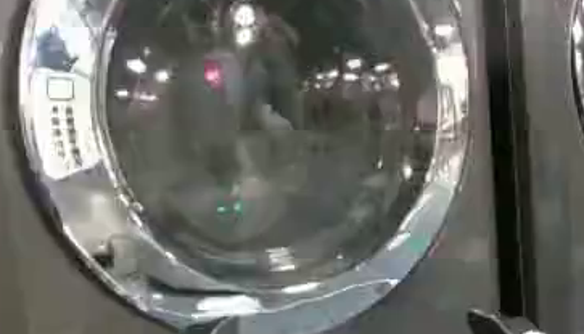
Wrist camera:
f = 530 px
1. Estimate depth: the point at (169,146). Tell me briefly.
0.666 m from the camera.
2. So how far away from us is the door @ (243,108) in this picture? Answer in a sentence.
It's 0.680 m away.
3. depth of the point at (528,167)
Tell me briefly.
Around 0.783 m.
